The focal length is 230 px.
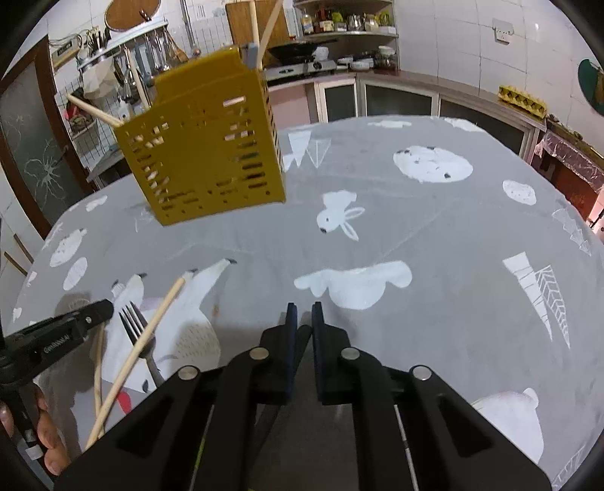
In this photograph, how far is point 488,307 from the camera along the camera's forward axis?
11.5 cm

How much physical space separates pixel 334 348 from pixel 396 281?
3.05 inches

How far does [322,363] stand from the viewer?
77 mm

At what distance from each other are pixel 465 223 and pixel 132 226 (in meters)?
0.370

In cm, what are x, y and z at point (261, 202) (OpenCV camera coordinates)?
(-4.0, -4.5, 22.2)

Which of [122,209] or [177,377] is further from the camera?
[122,209]

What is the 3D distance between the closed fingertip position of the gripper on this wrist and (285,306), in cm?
1.8

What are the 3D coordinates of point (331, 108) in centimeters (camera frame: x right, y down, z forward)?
(16.2, -79.7, 115.7)

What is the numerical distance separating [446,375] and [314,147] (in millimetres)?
290

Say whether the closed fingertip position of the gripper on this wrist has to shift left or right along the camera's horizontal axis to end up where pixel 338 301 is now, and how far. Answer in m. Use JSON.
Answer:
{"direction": "right", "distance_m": 0.021}

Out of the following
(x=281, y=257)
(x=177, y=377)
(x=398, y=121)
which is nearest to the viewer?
(x=177, y=377)

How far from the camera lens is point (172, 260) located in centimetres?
18.8

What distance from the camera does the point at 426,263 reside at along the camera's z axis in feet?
0.485

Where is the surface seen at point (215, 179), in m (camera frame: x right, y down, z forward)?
(-0.081, -0.064, 0.200)

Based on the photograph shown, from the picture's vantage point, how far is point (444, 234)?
163mm

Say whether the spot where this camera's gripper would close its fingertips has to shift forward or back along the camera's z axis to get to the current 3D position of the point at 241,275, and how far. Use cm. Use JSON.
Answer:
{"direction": "forward", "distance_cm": 3.6}

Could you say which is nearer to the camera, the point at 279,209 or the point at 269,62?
the point at 279,209

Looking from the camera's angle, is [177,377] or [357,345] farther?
[357,345]

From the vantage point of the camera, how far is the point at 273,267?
0.166 m

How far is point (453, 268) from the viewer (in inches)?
5.53

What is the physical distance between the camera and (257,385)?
6.5 centimetres

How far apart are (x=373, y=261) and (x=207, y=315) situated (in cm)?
12.0

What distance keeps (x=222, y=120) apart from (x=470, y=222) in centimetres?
23.0

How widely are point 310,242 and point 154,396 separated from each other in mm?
147

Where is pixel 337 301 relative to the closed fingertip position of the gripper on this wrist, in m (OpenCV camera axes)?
(0.020, -0.003, 0.011)

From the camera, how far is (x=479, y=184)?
0.662ft

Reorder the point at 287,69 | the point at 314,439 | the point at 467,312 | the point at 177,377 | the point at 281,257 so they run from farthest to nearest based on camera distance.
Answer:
the point at 287,69
the point at 281,257
the point at 467,312
the point at 314,439
the point at 177,377
